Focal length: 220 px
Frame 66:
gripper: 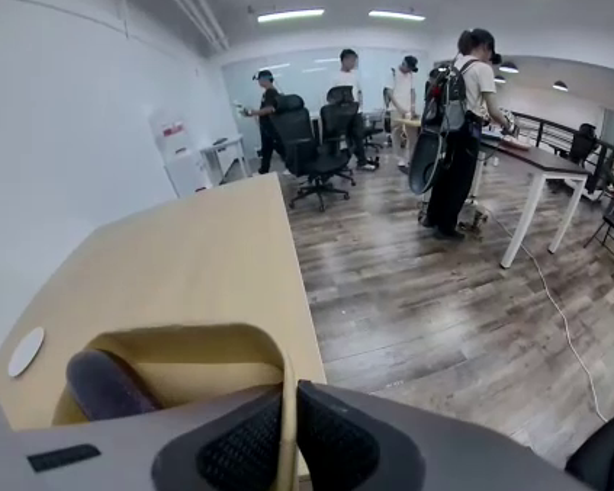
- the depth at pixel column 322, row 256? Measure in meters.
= 1.52
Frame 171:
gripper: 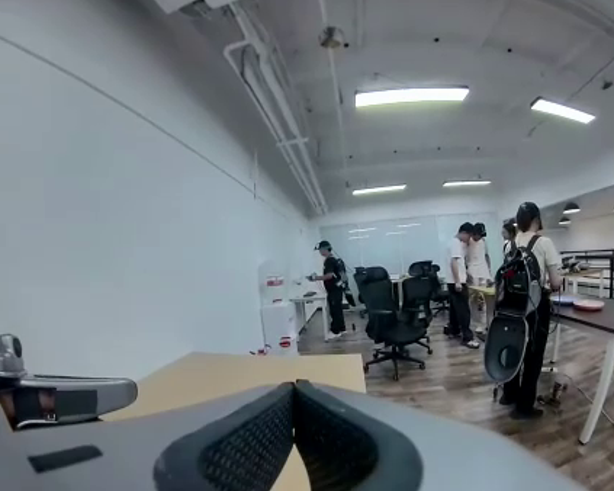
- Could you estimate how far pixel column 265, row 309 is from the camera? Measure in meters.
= 2.10
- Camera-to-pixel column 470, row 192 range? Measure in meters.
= 4.17
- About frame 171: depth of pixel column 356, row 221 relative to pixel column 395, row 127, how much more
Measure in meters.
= 1.31
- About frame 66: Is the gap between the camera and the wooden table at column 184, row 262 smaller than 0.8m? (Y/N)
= Y
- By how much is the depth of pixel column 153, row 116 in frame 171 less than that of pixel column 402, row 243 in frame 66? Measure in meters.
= 0.54
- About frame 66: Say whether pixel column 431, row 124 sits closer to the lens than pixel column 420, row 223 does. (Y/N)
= Y
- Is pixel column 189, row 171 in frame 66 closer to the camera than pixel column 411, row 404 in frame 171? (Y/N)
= N
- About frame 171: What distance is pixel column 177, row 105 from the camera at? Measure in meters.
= 1.18
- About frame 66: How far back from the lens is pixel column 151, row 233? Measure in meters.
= 0.62
